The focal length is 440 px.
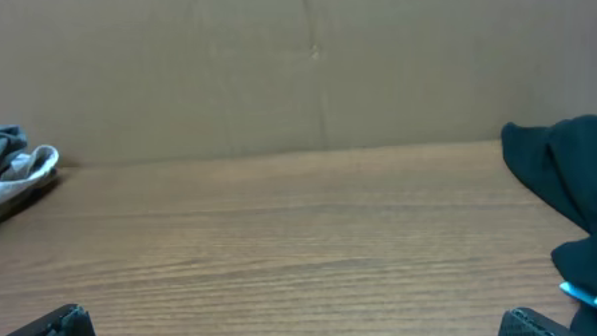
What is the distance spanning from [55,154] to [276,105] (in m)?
0.361

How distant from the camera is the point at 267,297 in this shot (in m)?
0.377

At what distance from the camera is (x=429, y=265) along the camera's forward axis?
0.383 m

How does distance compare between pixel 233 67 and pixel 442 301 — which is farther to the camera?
pixel 233 67

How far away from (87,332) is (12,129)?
65.3 cm

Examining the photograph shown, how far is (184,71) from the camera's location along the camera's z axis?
637mm

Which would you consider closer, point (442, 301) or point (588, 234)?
point (442, 301)

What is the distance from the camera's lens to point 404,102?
611 millimetres

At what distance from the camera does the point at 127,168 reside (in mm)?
702

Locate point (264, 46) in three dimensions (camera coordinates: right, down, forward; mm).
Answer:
(-47, -169, 603)

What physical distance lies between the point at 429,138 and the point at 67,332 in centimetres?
59.9

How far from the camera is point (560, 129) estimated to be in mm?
504

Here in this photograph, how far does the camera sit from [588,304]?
308 millimetres

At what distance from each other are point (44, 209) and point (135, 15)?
302 mm

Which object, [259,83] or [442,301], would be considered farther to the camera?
[259,83]

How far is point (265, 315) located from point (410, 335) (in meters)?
0.117

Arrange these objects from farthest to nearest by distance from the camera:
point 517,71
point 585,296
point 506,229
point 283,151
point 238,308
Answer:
1. point 283,151
2. point 517,71
3. point 506,229
4. point 238,308
5. point 585,296

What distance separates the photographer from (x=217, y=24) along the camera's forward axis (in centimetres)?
59.8

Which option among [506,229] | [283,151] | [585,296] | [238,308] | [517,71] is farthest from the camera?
[283,151]

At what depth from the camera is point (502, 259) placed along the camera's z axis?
0.376 meters

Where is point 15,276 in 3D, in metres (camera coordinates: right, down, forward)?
(-0.308, 0.118, 0.465)

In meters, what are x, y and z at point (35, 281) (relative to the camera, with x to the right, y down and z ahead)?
(-0.277, 0.120, 0.451)

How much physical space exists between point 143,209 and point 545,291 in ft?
1.500
